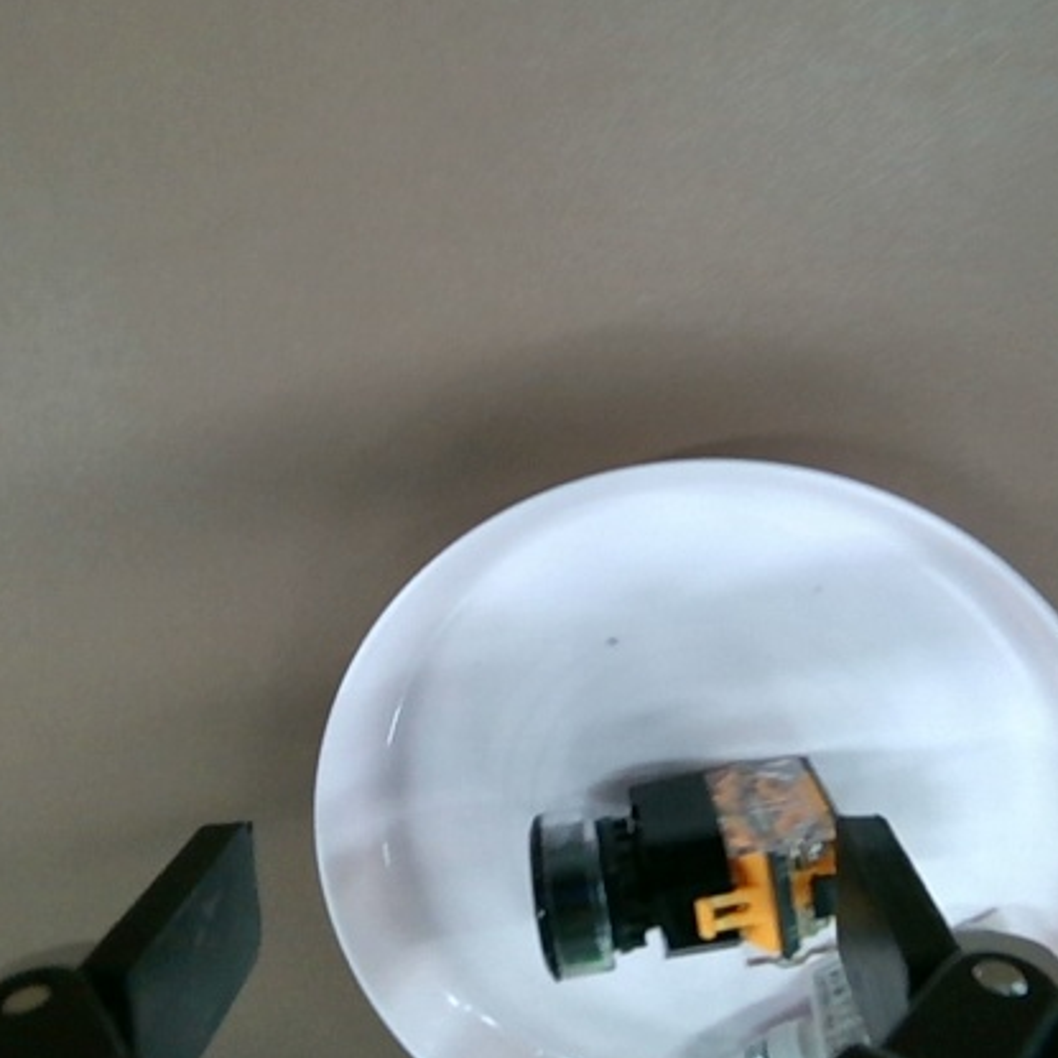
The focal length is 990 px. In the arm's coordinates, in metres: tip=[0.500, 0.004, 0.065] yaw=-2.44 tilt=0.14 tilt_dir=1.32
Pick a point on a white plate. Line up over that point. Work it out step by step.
White plate: at (651, 620)
Spot straight below the gripper: (596, 670)
Offset right in the picture: about 0.013 m
Offset up in the picture: about 0.012 m
Picture right, in the arm's axes = (cos(yaw), sin(yaw)) = (cos(-2.44), sin(-2.44)) = (-0.764, -0.645)
Picture up, in the arm's axes = (-sin(yaw), cos(yaw)) = (0.645, -0.764)
Move = offset right * picture right + offset up * picture up = 0.013 * (-0.764, -0.645) + 0.012 * (0.645, -0.764) = (-0.002, -0.018) m
Goal = tip + move = (0.500, 0.004) + (-0.002, -0.018) = (0.498, -0.014) m
Distance to move = sqrt((-0.002)^2 + (-0.018)^2) = 0.018 m
Lined up before moving (within 0.02 m)? 0.018 < 0.02, so yes
